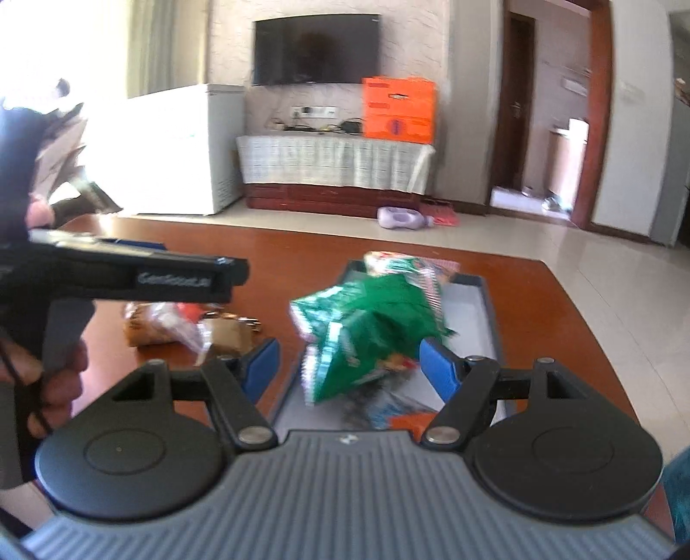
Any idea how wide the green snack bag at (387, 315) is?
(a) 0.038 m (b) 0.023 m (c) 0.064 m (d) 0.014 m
(c) 0.064 m
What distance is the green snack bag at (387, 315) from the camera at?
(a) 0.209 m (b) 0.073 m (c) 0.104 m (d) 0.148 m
(a) 0.209 m
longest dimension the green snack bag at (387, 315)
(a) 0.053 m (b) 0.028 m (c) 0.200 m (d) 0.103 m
(d) 0.103 m
